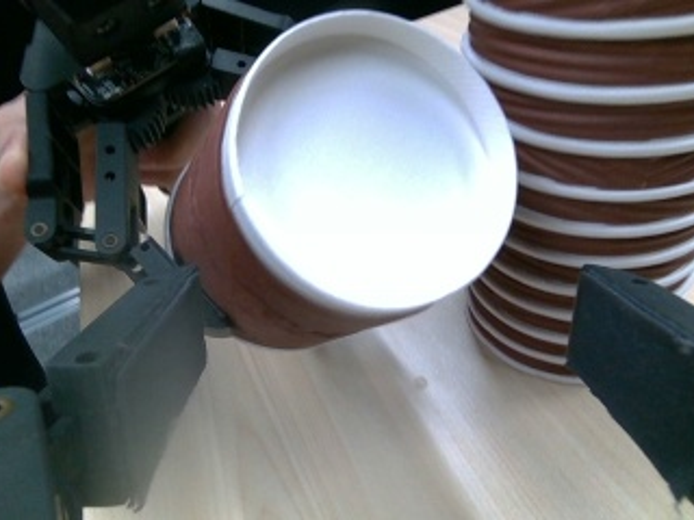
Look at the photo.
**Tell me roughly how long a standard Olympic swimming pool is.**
A standard Olympic swimming pool is 50 metres long.

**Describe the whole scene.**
A brown paper cup with a white base is tilted towards the camera near a black mechanical gripper, with part of a hand visible at the left edge. A tall stack of brown and white cups stands on a pale wooden surface to the right. Dark gripper fingers reach in from both lower sides of the view.

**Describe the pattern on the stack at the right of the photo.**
It has alternating brown bands and white rims running around it.

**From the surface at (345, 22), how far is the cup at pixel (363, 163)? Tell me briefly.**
approx 2.8 cm

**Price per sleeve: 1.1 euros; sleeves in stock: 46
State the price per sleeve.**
1.1 euros

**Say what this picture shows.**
A dark mechanical gripper holds a brown and white paper cup, tilted so its white base faces the camera, beside a stack of similar cups on a wooden surface.

